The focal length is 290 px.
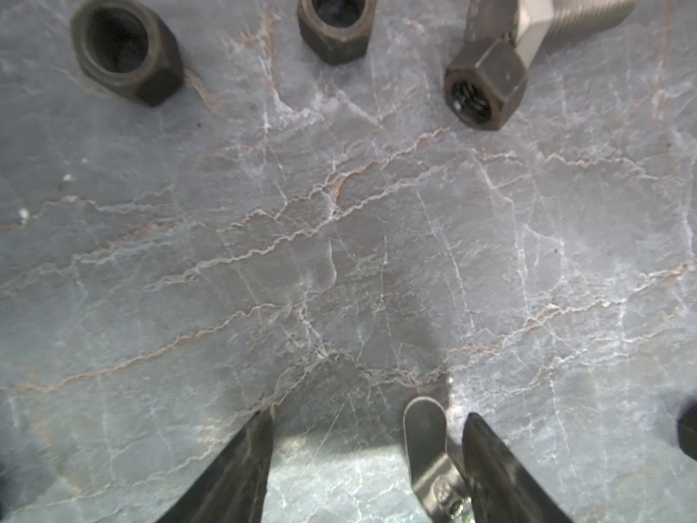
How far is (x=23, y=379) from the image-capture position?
95mm

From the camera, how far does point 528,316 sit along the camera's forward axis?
10.3 cm

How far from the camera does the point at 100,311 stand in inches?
3.71

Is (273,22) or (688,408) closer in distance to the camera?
(273,22)

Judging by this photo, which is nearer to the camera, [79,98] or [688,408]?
[79,98]

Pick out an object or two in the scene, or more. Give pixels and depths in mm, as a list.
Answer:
- nuts [126,52]: 83 mm
- table [346,249]: 97 mm

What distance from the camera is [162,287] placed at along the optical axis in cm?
9.5

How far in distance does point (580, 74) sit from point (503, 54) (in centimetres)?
4.6

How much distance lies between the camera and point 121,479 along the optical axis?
0.10 meters

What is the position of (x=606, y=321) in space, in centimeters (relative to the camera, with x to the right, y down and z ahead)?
(9.8, 2.1, 10.5)

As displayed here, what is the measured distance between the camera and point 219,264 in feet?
0.31

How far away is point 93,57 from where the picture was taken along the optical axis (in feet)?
0.25

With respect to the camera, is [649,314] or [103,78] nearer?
[103,78]

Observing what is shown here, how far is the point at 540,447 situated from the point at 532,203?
8.7 cm

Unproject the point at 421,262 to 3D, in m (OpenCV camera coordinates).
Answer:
(0.025, 0.000, 0.099)

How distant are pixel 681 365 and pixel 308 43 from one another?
17.9 centimetres

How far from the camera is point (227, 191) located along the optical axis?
3.65 inches

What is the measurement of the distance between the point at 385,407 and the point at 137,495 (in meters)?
0.09
